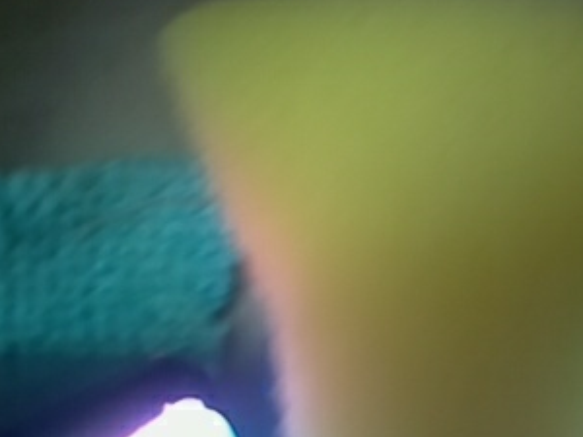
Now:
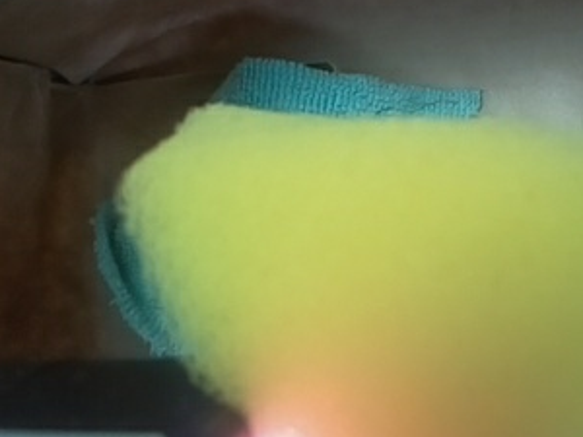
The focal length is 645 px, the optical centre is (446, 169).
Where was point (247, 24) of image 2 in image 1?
out of view
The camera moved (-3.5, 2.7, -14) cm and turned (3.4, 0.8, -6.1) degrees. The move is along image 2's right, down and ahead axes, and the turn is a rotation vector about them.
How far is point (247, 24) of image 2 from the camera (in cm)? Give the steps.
In image 1: out of view, so can't triangulate
Depth ~ 20.9 cm
